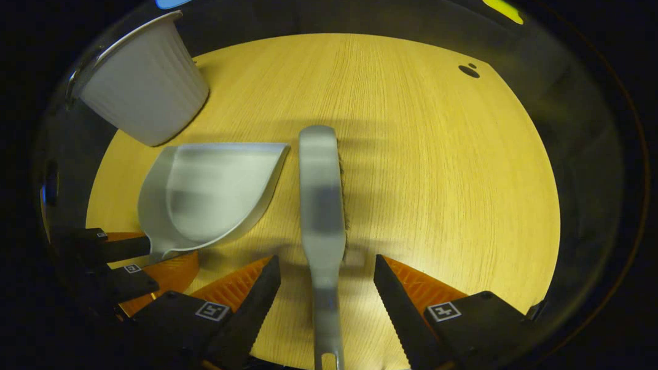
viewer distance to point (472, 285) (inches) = 6.1
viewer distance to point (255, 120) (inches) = 10.2
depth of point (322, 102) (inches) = 10.5
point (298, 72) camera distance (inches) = 12.0
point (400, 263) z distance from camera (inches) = 4.9
